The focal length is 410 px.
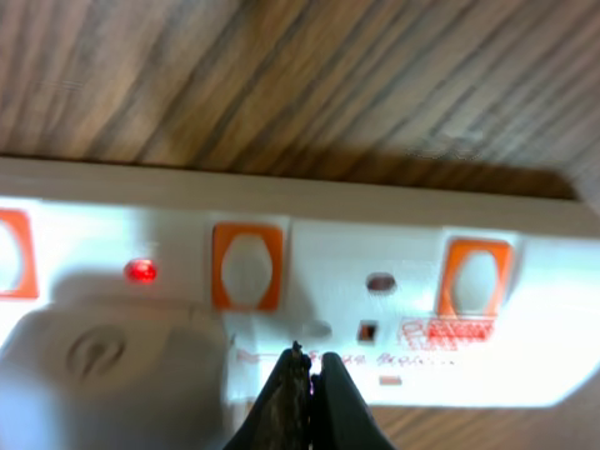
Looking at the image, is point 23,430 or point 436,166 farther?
point 436,166

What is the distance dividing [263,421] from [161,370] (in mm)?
24

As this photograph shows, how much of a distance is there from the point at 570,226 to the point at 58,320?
118 millimetres

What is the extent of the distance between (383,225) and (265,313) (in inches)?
1.38

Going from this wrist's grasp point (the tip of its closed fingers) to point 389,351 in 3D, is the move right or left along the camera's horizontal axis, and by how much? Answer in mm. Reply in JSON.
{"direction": "right", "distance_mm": 19}

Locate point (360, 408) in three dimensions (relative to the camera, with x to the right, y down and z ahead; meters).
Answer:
(0.010, 0.030, 0.066)

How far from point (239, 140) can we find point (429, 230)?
5.0 centimetres

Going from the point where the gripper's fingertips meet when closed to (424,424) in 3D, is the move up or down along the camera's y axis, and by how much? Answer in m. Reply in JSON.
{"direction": "down", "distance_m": 0.059}

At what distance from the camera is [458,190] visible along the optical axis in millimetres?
108

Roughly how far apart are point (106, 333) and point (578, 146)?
11.8cm

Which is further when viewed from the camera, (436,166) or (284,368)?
(436,166)

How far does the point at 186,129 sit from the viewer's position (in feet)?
0.318

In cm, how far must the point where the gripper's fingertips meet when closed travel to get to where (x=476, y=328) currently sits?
4.3

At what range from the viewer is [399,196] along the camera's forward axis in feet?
0.331

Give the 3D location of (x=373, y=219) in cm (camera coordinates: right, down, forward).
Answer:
(1.7, -0.1, 9.1)

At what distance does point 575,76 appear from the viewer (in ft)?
0.294

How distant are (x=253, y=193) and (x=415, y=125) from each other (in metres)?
0.042

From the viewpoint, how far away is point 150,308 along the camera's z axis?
9.1 cm

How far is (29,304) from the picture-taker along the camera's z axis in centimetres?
9.5

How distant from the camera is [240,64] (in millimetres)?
88

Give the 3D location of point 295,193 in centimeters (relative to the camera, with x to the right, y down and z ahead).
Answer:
(-0.1, -0.8, 9.8)

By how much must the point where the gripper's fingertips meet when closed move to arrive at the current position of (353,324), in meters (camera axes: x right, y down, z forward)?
(0.009, -0.010, 0.006)

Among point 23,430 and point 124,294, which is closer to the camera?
point 23,430

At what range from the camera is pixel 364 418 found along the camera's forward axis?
0.205ft

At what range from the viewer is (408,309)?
0.099 m
